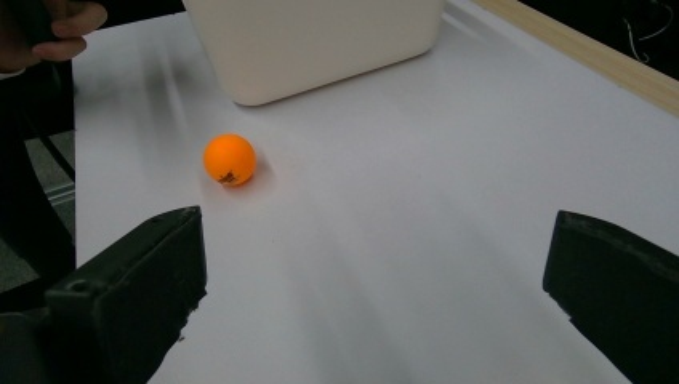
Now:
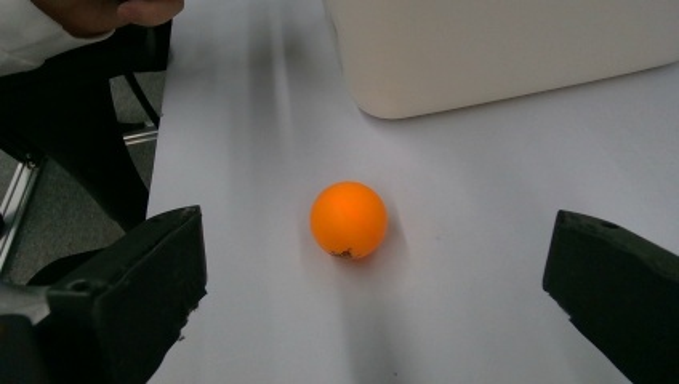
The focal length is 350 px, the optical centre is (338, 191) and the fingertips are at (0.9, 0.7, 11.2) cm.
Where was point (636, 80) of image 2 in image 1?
[412, 63]
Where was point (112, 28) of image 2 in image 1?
[24, 66]
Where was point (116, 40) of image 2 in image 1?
[25, 79]
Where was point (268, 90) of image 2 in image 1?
[164, 103]
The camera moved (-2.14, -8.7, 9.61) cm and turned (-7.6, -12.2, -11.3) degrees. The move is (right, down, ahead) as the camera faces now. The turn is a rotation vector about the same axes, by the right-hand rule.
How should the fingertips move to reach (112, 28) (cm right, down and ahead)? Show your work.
Same point in image 1: (24, 66)
Lens distortion: small
Corrected for the turn = (24, 66) rotated by (7.6, 12.2, 11.3) degrees = (154, -15)
Shift in y = -15 - 28 = -43 px
Pixels from centre = -15 - 191 = -206 px
Depth = (focal length · move down - pixels from centre · move ahead) / shift = (350 · (-8.7) - (-206) · 9.61) / (-43) = (-3045 - (-1979.66)) / (-43) = -1065.34 / (-43) = 24.8 cm
Right of the camera ≈ -16.3 cm
Down from the camera ≈ -11.7 cm
Offset = (right, down, depth) - fingertips = (-16.3, -11.7, 24.8) - (0.9, 0.7, 11.2) = (-17.2, -12.4, 13.6) cm
Would the fingertips close on that exact spot? no
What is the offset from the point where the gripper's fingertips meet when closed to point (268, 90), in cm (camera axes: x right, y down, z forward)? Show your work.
Same point in image 1: (164, 103)
Lens distortion: small
Corrected for the turn = (164, 103) rotated by (7.6, 12.2, 11.3) degrees = (267, 35)
Shift in y = 35 - 90 = -55 px
Pixels from centre = 35 - 191 = -156 px
Depth = (focal length · move down - pixels from centre · move ahead) / shift = (350 · (-8.7) - (-156) · 9.61) / (-55) = (-3045 - (-1499.16)) / (-55) = -1545.84 / (-55) = 28.1 cm
Right of the camera ≈ -5.7 cm
Down from the camera ≈ -8.2 cm
Offset = (right, down, depth) - fingertips = (-5.7, -8.2, 28.1) - (0.9, 0.7, 11.2) = (-6.6, -8.9, 16.9) cm
Would the fingertips close on that exact spot? no
